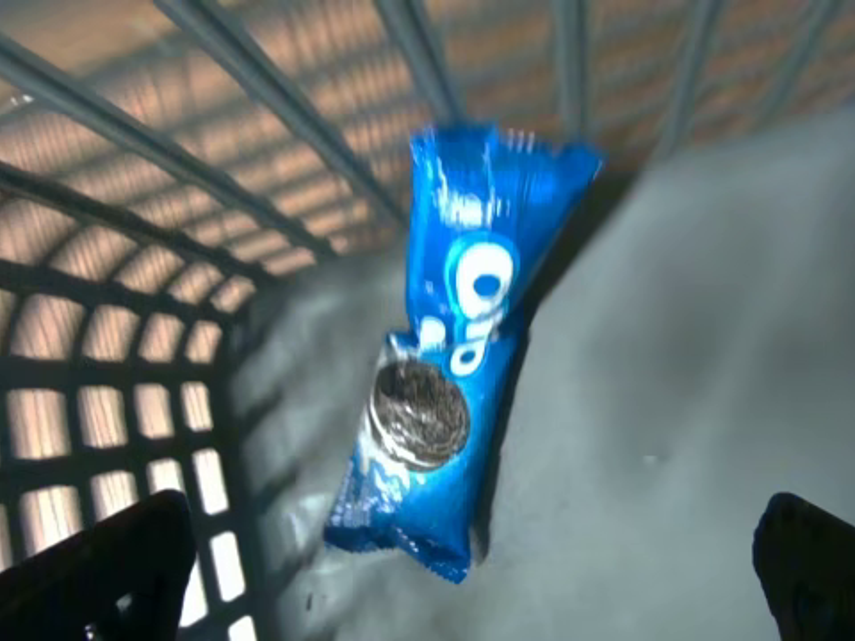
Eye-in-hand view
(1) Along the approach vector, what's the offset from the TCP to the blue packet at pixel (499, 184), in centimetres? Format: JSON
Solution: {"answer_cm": 10.3}
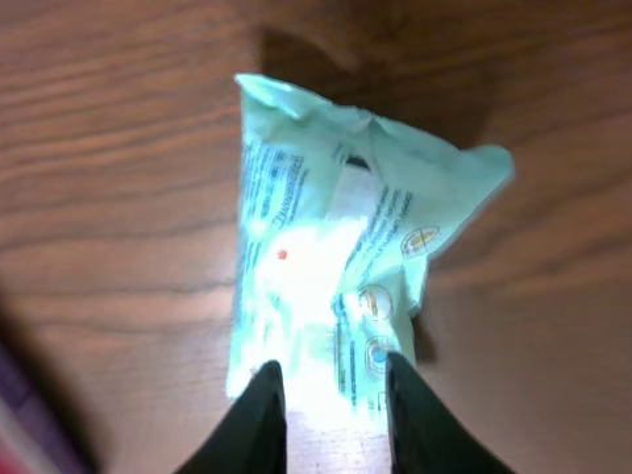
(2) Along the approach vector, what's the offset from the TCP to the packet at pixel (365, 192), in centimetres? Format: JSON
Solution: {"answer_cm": 3.1}
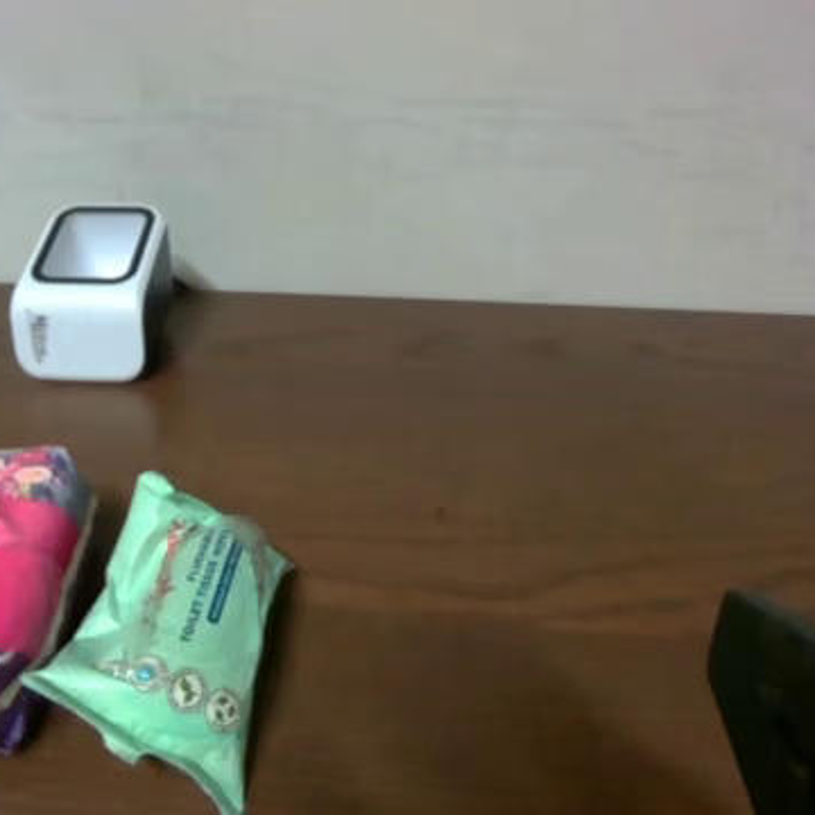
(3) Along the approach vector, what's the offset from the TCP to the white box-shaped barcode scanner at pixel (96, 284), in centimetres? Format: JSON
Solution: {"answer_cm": 38.1}
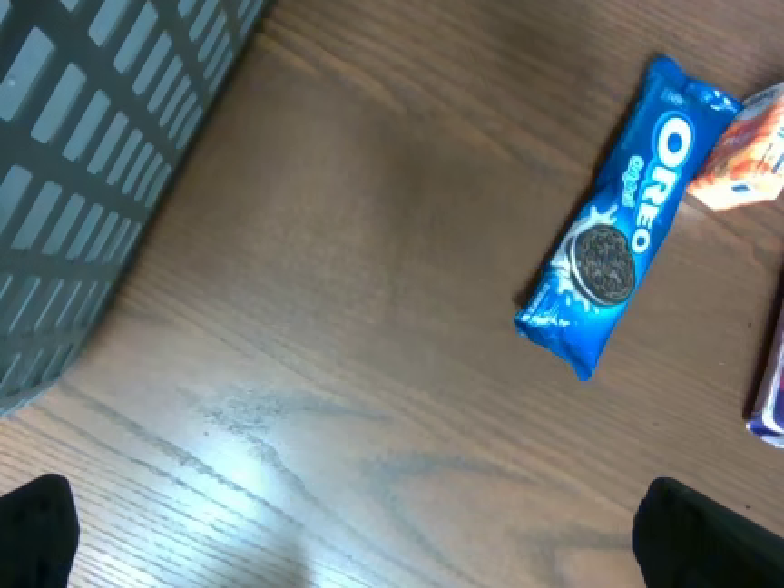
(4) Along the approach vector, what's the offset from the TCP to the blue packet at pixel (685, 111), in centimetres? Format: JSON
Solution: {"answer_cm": 29.6}
